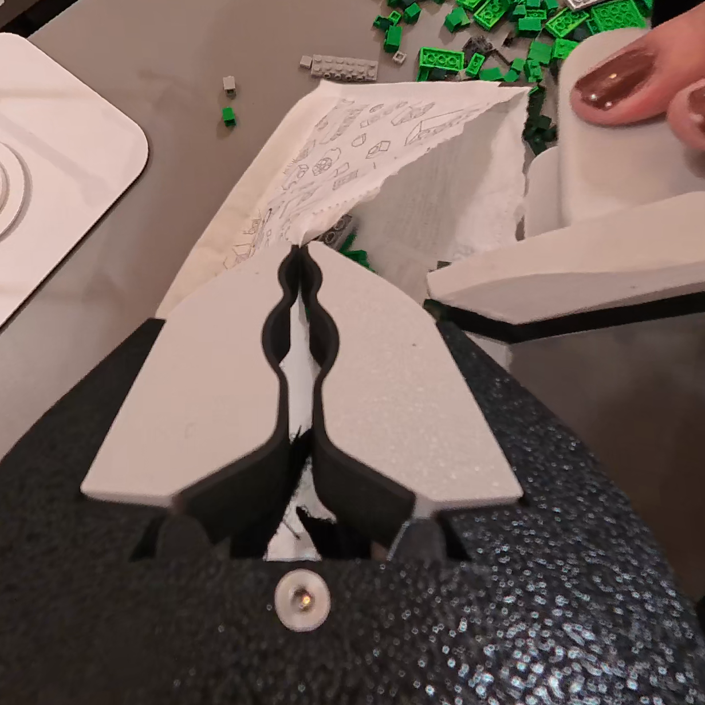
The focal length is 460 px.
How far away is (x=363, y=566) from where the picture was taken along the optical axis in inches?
2.30

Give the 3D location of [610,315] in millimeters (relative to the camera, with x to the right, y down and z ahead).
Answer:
(72, -13, 142)

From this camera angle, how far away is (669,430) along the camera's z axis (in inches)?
12.95

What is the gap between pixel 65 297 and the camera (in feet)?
0.94

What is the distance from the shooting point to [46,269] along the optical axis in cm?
28.3

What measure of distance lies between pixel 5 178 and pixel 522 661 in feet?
1.21

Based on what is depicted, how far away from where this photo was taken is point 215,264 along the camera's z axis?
0.30 m

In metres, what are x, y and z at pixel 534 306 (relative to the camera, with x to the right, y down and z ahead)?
(0.039, -0.012, 0.107)

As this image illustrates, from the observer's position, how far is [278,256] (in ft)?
0.37

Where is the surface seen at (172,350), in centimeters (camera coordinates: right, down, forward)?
(-3.4, -0.1, 8.5)

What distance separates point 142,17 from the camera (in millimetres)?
298

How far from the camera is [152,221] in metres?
0.30

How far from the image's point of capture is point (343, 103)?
0.18 m
